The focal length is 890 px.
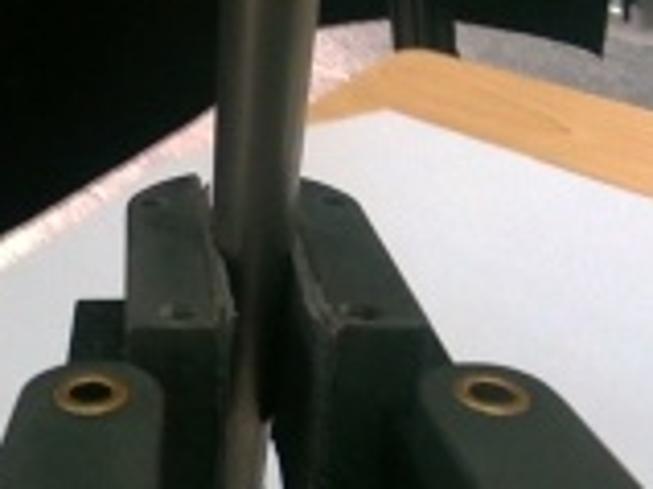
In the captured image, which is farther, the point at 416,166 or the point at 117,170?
the point at 117,170

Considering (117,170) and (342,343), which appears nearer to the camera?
(342,343)

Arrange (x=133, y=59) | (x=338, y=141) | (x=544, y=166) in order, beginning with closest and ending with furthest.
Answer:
(x=544, y=166) < (x=338, y=141) < (x=133, y=59)

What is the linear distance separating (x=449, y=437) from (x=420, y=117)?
488 mm

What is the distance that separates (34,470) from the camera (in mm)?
60

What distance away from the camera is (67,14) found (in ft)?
3.989

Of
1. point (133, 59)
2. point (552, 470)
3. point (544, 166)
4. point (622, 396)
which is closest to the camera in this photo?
point (552, 470)

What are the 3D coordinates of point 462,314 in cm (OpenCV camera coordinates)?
(5.3, 2.8, 38.5)

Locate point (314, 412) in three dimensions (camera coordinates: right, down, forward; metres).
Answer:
(-0.001, 0.015, 0.082)

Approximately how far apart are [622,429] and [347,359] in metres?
0.276

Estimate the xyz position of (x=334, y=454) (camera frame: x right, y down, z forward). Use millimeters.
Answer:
(0, 19, 82)

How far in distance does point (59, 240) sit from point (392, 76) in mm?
251

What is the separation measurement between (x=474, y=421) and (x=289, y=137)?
0.031 m

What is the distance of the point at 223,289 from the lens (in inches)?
3.29

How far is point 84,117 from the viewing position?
1.309 m

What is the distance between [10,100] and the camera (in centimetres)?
120.9

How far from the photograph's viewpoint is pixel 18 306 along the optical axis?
16.50 inches

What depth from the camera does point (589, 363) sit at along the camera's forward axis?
35.7 cm

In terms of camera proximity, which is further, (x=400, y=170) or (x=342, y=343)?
(x=400, y=170)

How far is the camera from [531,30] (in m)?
1.502

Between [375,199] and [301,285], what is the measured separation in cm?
37.0

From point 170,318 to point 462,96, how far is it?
1.646 feet

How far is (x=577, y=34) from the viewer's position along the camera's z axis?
4.823 ft
